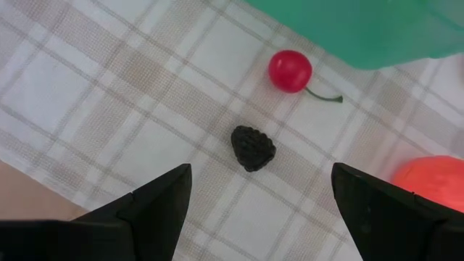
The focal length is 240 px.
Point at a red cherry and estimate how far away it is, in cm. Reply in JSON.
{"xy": [291, 68], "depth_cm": 13.2}
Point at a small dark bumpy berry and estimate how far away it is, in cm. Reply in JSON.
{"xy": [254, 146], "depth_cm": 13.0}
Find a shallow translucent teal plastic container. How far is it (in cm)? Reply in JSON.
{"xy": [379, 32], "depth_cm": 11.3}
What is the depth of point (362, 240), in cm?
8.1
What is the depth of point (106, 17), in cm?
14.1
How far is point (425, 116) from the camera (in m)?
0.159
